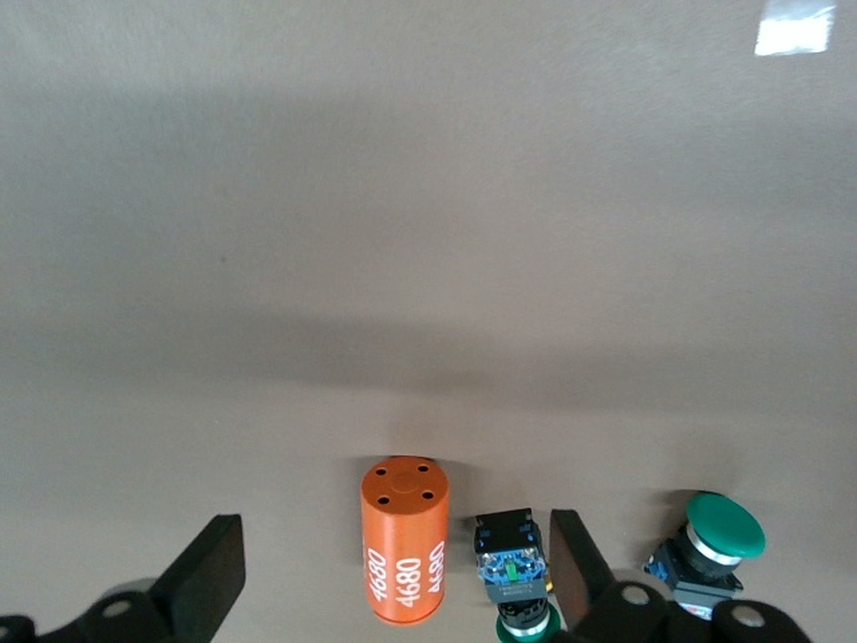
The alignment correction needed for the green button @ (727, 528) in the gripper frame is 0.161 m right and 0.049 m down.
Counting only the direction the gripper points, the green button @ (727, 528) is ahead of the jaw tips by 0.094 m.
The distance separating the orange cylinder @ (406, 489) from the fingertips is 0.101 m.
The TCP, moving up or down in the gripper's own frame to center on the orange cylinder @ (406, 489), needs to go 0.029 m down.
